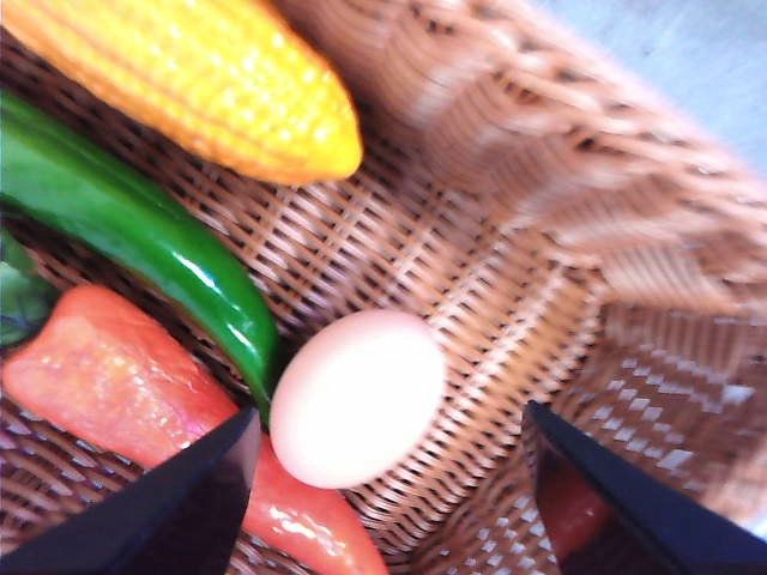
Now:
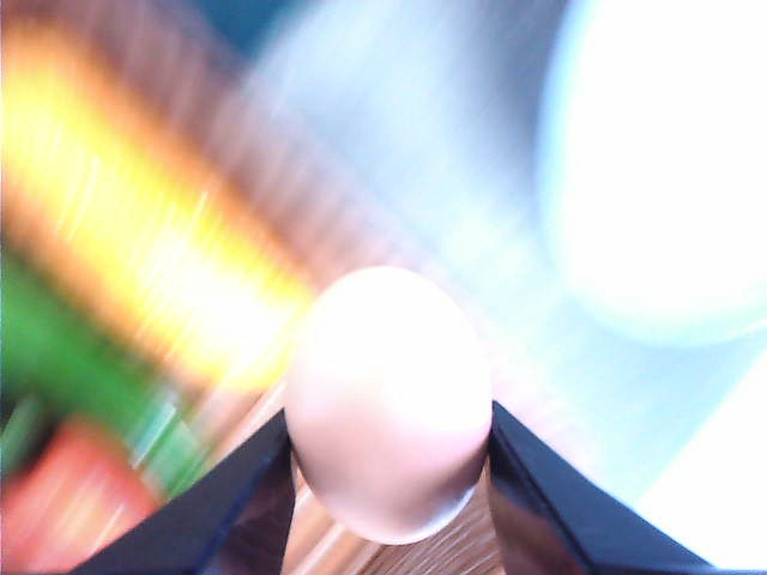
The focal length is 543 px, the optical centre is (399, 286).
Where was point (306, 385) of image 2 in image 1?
moved
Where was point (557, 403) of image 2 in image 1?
out of view
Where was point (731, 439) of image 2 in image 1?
out of view
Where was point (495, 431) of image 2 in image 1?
on the gripper
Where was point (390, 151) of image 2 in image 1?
out of view
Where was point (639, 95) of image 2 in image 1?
out of view
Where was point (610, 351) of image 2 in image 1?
out of view
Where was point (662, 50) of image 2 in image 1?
out of view
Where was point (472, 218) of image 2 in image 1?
out of view
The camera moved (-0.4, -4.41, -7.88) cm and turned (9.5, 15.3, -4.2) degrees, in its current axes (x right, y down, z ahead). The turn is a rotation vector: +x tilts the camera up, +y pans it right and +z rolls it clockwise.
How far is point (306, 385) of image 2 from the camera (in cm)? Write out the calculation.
Match in image 1: it moved, so can't triangulate
Estimated depth ≈ 10.3 cm
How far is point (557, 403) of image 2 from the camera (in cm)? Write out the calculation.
Match in image 1: out of view, so can't triangulate
Estimated depth ≈ 28.9 cm
